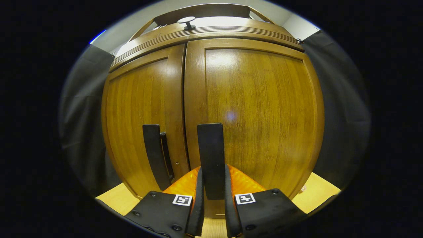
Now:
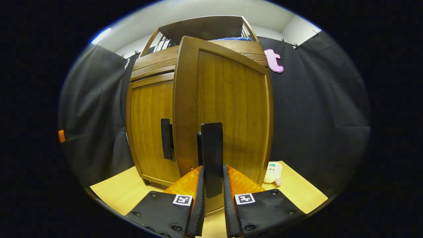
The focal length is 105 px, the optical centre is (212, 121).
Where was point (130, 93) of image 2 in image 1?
[107, 87]
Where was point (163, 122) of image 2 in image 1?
[146, 131]
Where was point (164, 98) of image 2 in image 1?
[151, 87]
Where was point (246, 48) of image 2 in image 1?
[269, 28]
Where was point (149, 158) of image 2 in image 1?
[139, 182]
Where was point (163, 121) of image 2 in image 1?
[147, 129]
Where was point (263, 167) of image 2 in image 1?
[300, 182]
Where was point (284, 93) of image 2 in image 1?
hidden
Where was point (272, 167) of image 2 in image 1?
hidden
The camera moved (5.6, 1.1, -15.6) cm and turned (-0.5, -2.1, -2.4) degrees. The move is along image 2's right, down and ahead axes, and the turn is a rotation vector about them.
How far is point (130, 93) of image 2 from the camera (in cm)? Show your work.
Match in image 1: (107, 87)
Lens distortion: too large to triangulate
Depth by eye ≈ 33.9 cm
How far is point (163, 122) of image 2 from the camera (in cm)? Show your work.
Match in image 1: (146, 131)
Lens distortion: too large to triangulate
Depth by eye ≈ 30.1 cm
